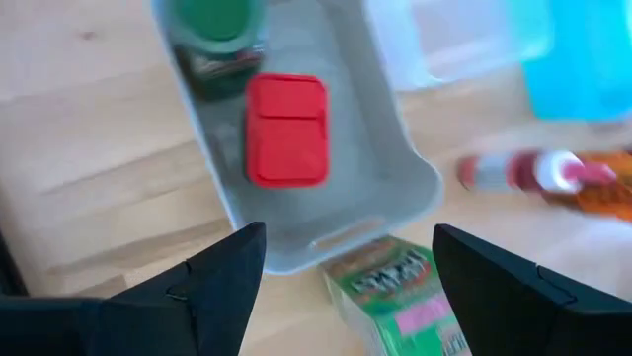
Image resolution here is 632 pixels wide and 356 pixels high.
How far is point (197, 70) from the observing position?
173 mm

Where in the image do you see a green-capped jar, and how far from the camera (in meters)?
[215, 30], 0.146 meters

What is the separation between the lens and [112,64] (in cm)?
23.4

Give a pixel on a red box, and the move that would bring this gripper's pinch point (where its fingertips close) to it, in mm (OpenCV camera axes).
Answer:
(286, 130), offset (-28, -48, 74)

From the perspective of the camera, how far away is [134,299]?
0.06m

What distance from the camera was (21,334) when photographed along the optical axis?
37mm

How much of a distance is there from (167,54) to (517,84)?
1.103 feet

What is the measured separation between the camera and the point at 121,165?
23.8 centimetres

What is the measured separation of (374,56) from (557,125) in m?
0.25

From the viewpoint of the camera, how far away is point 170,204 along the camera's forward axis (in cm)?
24.8

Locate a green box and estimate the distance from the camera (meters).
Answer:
[400,290], 0.187 meters

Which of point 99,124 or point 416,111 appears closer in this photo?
point 99,124

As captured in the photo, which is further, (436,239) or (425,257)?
(425,257)

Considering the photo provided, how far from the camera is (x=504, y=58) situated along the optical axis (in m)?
0.28

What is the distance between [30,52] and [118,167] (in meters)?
0.10

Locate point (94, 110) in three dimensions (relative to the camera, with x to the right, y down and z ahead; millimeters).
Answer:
(-165, -52, 232)

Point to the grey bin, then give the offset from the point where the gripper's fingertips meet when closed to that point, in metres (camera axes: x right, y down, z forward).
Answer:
[395,168], offset (0.053, -0.029, 0.155)

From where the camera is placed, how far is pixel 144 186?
24.3cm

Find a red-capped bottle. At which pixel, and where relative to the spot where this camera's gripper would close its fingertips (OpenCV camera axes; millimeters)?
(518,172), offset (147, -26, 139)

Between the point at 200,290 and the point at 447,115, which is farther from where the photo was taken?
the point at 447,115

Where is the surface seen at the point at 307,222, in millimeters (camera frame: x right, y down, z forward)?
(-10, 36, 275)

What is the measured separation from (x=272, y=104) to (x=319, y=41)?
0.395ft
